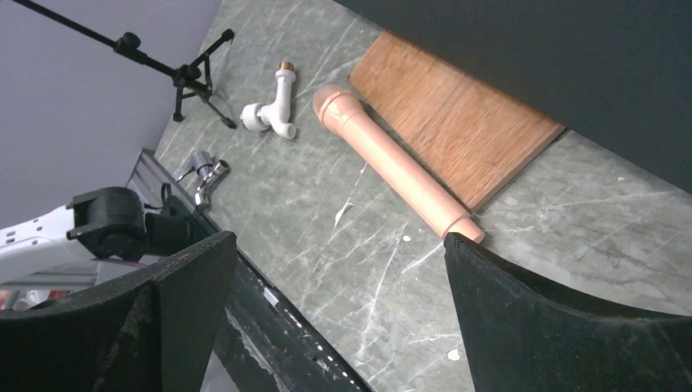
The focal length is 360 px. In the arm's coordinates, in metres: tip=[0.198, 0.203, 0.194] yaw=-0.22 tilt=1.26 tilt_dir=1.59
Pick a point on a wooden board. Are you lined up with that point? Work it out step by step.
Wooden board: pixel (474, 135)
Going straight down, the gripper lands at: (480, 272)
Offset right in the image ≈ 0.013 m
Offset up in the image ≈ 0.113 m
Image right, in the arm's axes = (cos(yaw), sin(yaw)) = (cos(-0.22), sin(-0.22)) = (0.976, -0.218)
Image up, in the arm's axes = (-sin(yaw), cos(yaw)) = (0.218, 0.976)
Move = offset right · image right + offset up · image up = 0.013 · (0.976, -0.218) + 0.113 · (0.218, 0.976) = (0.037, 0.107) m
Target = tip + move = (0.198, 0.203) + (0.037, 0.107) = (0.235, 0.310) m
Length of the move = √(0.037² + 0.107²) = 0.113 m
Lined up (within 0.02 m)? 0.113 ≥ 0.02, so no
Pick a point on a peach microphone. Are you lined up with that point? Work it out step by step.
Peach microphone: pixel (339, 112)
Going straight down, the gripper lands at: (480, 272)
Offset right in the image ≈ -0.110 m
Offset up in the image ≈ 0.163 m
Image right, in the arm's axes = (cos(yaw), sin(yaw)) = (cos(-0.22), sin(-0.22)) = (0.976, -0.218)
Image up, in the arm's axes = (-sin(yaw), cos(yaw)) = (0.218, 0.976)
Move = offset right · image right + offset up · image up = -0.110 · (0.976, -0.218) + 0.163 · (0.218, 0.976) = (-0.072, 0.183) m
Target = tip + move = (0.198, 0.203) + (-0.072, 0.183) = (0.126, 0.386) m
Length of the move = √((-0.072)² + 0.183²) = 0.197 m
Lined up (within 0.02 m)? 0.197 ≥ 0.02, so no
